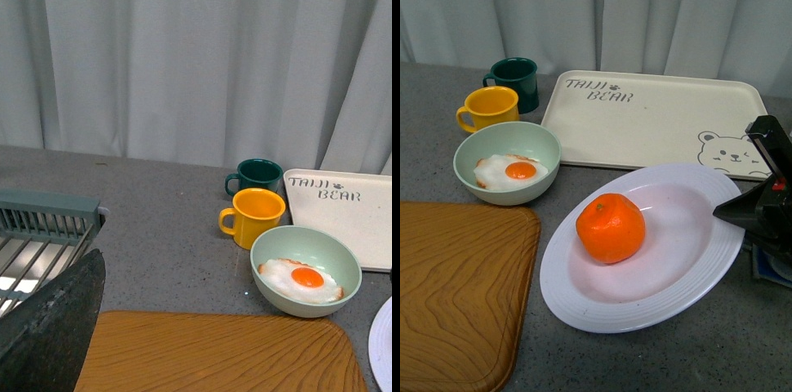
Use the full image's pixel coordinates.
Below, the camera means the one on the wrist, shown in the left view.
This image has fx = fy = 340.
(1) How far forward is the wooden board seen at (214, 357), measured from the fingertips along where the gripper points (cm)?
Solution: Roughly 14.8 centimeters.
